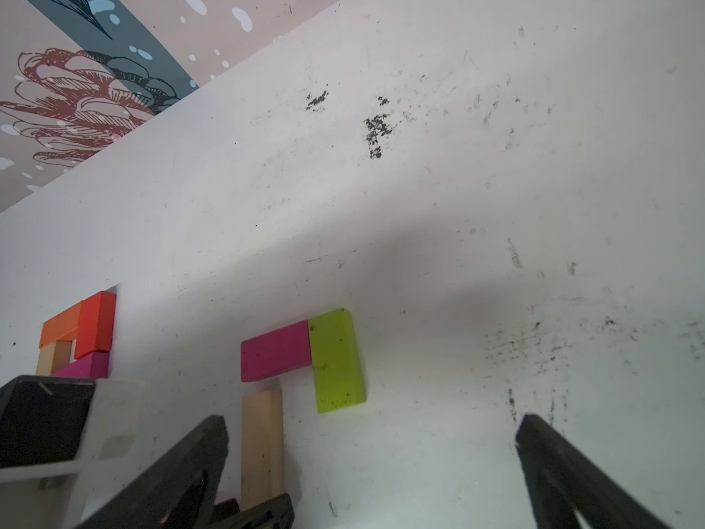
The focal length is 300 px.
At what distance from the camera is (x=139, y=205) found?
15.39 inches

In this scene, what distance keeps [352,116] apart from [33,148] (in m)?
0.55

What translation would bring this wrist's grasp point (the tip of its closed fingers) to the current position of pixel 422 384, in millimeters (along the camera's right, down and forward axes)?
(39, 23, 96)

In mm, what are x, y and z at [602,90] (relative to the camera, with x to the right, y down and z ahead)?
(184, -119, 203)

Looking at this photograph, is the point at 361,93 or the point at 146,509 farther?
the point at 361,93

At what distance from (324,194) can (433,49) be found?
17.0cm

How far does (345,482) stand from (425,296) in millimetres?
123

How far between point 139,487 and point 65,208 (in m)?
0.56

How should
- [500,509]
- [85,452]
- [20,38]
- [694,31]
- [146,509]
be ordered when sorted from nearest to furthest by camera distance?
[146,509]
[85,452]
[500,509]
[694,31]
[20,38]

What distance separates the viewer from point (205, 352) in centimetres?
27.1

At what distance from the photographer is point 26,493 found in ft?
0.39

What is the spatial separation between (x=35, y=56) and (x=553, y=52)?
1.993ft

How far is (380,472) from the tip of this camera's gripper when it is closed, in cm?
11.4

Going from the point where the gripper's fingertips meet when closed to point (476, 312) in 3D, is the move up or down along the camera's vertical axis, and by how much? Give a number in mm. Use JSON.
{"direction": "up", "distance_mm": 20}

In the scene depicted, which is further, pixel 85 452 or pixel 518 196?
pixel 518 196

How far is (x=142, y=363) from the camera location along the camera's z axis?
0.30 metres

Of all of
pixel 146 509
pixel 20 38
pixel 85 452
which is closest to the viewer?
pixel 146 509

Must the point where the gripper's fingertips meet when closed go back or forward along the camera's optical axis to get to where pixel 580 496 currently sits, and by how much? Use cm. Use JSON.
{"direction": "back", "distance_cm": 3.0}

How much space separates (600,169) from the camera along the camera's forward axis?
0.19m

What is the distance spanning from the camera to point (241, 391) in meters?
0.24

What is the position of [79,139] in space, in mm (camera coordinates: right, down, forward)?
(-438, -188, 507)

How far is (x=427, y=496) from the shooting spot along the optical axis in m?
0.17

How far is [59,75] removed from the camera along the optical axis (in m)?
0.43

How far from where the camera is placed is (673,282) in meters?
0.15

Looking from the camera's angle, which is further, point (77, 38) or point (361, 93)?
point (77, 38)

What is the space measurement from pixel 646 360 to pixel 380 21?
0.37 m

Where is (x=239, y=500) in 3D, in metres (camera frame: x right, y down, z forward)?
(-0.078, 0.153, 0.214)
